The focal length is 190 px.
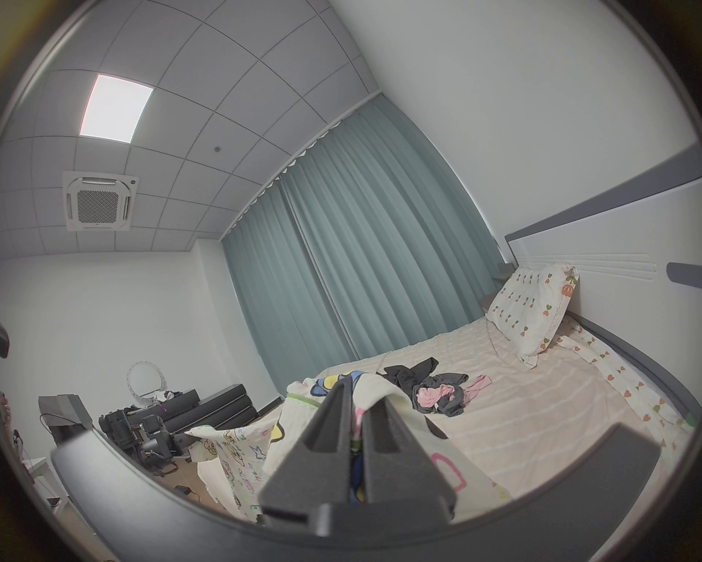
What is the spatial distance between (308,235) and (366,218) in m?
0.72

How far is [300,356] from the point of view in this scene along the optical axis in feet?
7.65

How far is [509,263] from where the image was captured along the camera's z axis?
3.837ft

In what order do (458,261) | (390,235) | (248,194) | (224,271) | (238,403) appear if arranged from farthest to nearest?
(224,271)
(248,194)
(238,403)
(390,235)
(458,261)

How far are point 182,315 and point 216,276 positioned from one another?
2.651 feet

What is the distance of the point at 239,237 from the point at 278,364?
205.6 cm

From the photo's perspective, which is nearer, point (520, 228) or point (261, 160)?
point (520, 228)

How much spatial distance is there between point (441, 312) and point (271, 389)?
8.686 ft

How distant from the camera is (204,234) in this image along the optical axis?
8.522 feet

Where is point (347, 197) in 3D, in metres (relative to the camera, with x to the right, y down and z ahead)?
(-0.036, -0.887, 1.904)

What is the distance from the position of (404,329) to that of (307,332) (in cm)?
116.7

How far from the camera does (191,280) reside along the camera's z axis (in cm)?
256.3

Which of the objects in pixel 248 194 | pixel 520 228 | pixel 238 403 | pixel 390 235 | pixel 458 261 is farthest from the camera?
pixel 248 194

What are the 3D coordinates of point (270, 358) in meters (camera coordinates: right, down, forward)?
(-1.199, 1.158, 2.594)

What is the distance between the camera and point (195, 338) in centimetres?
226.3

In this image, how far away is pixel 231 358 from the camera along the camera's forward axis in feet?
7.59

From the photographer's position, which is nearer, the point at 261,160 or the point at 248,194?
the point at 261,160

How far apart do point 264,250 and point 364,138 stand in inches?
74.67

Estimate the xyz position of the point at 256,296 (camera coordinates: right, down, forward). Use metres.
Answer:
(-1.395, 0.223, 2.614)

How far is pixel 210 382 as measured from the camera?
2142 millimetres

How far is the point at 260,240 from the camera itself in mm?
2502

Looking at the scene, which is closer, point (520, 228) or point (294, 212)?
point (520, 228)
